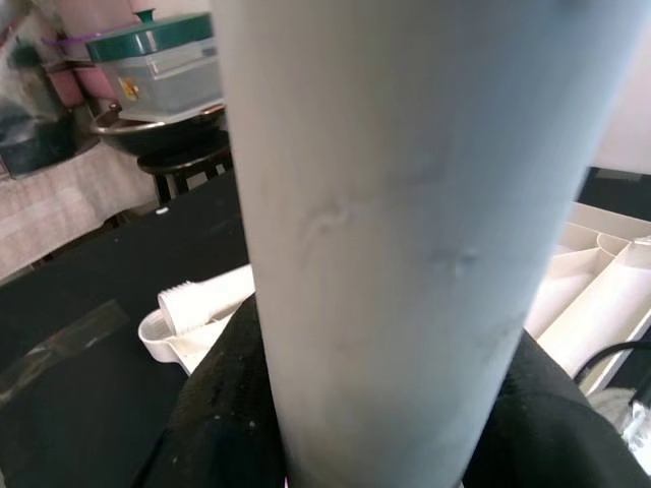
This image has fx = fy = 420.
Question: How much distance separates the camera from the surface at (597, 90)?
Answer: Its depth is about 4.1 centimetres.

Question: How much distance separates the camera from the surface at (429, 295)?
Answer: Its depth is about 5.0 centimetres.

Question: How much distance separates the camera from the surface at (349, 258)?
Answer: Its depth is about 4.9 centimetres.

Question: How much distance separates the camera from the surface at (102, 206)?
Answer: Its depth is about 100.2 centimetres.

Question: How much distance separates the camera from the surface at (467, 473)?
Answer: Its depth is about 6.3 centimetres.

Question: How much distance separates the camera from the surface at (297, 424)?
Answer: Its depth is about 6.0 centimetres.

